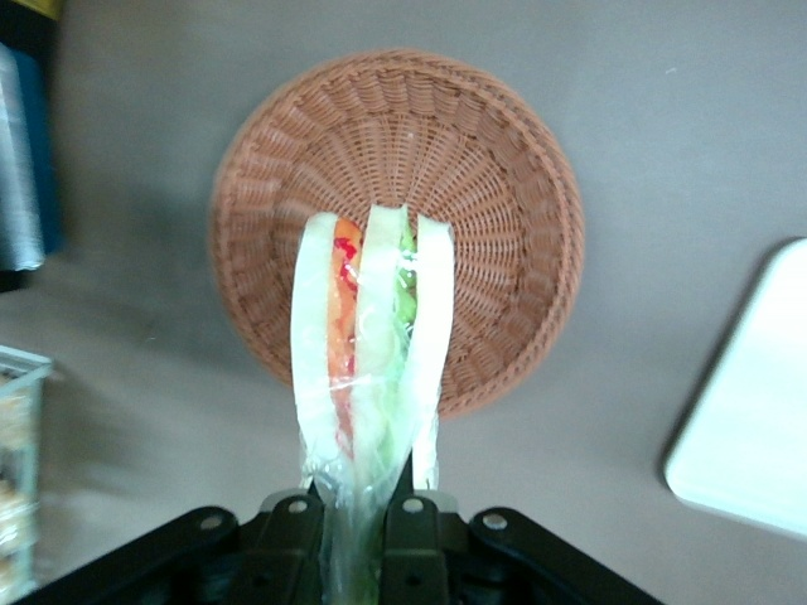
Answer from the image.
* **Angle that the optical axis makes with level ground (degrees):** 74
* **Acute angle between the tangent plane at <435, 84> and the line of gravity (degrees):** 29
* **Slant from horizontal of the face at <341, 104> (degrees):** 55
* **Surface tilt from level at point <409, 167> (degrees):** 1
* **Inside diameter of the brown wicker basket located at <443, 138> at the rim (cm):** 26.6
